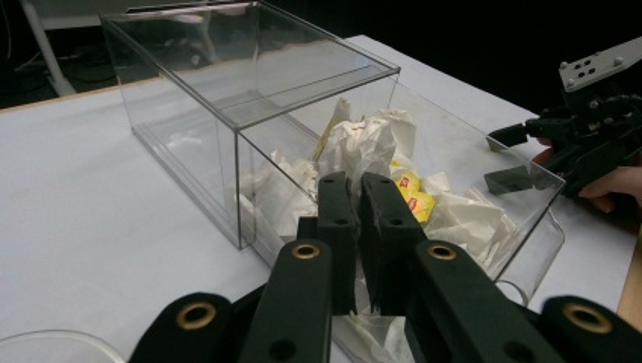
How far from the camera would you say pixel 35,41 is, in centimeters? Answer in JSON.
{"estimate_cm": 144.1}
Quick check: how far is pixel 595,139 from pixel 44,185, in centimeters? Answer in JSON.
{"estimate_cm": 47.0}
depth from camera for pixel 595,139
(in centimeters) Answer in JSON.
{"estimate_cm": 28.9}
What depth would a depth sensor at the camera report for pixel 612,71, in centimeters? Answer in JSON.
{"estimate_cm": 25.6}
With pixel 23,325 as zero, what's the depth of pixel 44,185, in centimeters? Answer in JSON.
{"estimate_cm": 7.5}
